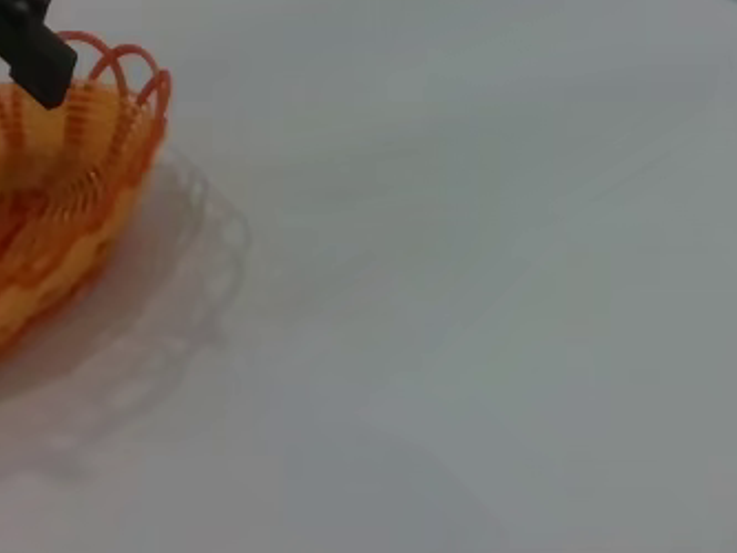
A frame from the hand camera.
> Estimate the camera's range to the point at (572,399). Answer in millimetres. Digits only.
378
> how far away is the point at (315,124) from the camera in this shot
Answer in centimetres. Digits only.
51.1
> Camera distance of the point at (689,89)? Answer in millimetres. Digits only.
533
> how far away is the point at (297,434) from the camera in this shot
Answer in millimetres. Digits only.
366
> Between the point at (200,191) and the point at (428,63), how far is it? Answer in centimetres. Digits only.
13.4
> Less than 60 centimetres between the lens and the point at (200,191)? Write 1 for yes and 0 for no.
1
